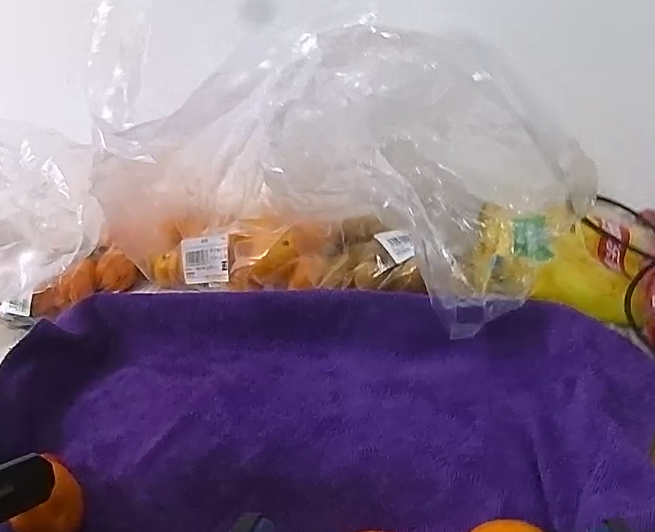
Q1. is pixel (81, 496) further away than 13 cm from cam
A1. Yep

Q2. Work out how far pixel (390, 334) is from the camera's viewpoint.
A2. 28.2 cm

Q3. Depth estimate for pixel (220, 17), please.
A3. 40.7 cm

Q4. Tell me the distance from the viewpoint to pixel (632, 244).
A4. 30.7 cm

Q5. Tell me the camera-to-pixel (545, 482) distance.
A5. 18.0 cm

